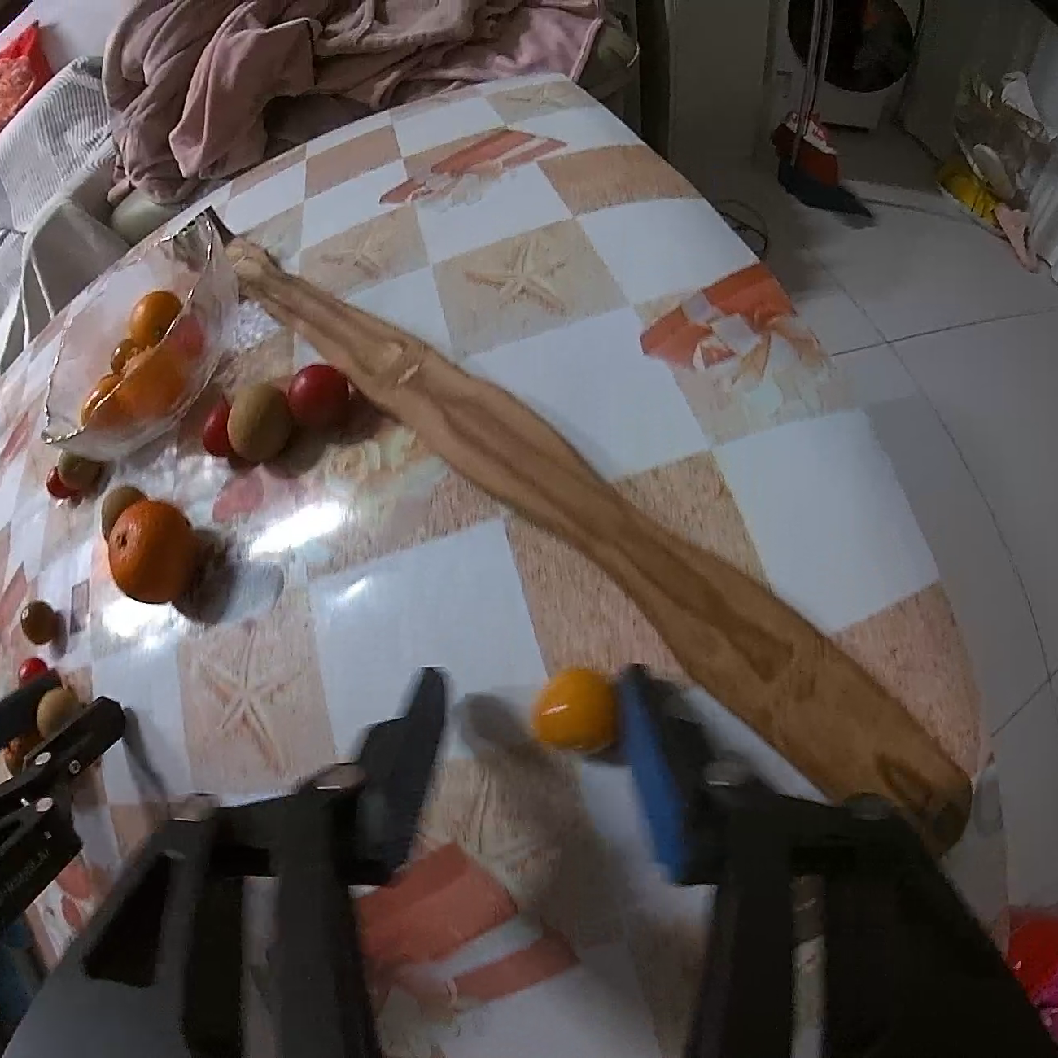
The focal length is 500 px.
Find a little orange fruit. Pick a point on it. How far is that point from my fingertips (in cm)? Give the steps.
Where the fingertips would meet: at (534, 693), depth ≈ 12.9 cm
Little orange fruit: at (574, 720), depth ≈ 10.6 cm
Ahead = object depth - fingertip depth = 10.6 - 12.9 = -2.3 cm
Right of the fingertips ≈ 0.9 cm
Down from the fingertips ≈ 0.0 cm
Distance = sqrt(ahead^2 + right^2 + down^2) = sqrt((-2.3)^2 + 0.9^2 + 0.0^2) = 2.5 cm
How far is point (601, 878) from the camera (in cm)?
11.2
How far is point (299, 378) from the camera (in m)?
0.152
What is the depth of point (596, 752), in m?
0.123
